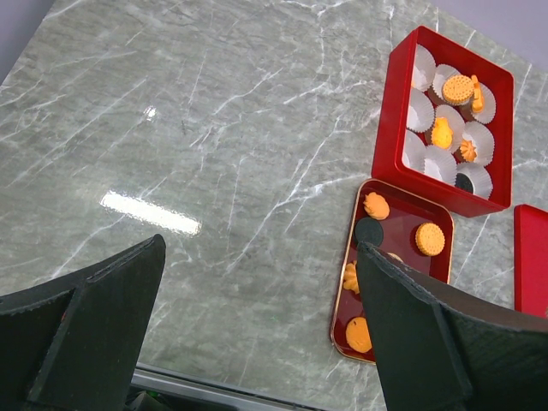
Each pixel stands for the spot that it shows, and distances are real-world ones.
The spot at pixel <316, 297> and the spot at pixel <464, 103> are 41 cm apart.
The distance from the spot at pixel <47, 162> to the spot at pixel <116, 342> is 34 cm.
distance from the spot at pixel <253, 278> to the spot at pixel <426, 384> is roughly 33 cm
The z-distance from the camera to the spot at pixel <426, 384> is 8 cm.
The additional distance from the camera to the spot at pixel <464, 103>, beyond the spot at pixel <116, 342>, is 45 cm.
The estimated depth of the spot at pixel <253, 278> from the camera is 41 cm.
